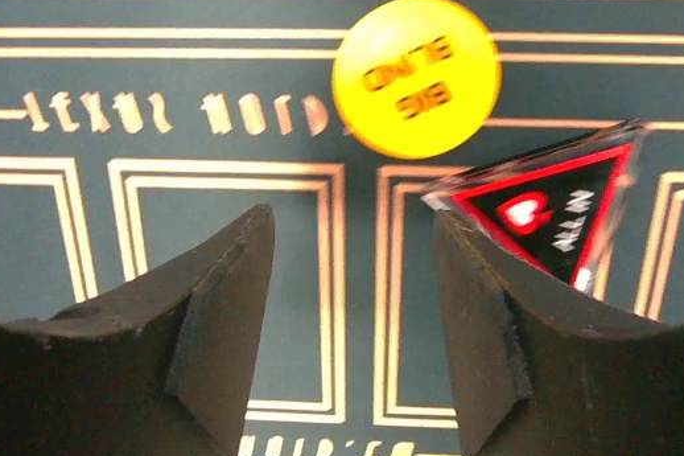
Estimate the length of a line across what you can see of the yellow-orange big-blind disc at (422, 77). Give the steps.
Real size ~ 5.0 cm
Opposite edges: (333, 77), (501, 77)
Size in the image = 501 - 333 = 168 px
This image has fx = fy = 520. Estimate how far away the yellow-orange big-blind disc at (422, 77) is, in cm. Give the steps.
Distance from the camera = focal length * real size / size in the image = 520 * 5.0 / 168 = 15.5 cm
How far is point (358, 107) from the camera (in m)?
0.160
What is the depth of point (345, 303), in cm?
18.7
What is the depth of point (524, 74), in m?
0.159
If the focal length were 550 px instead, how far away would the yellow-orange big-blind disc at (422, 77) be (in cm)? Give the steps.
Distance from the camera = focal length * real size / size in the image = 550 * 5.0 / 168 = 16.4 cm
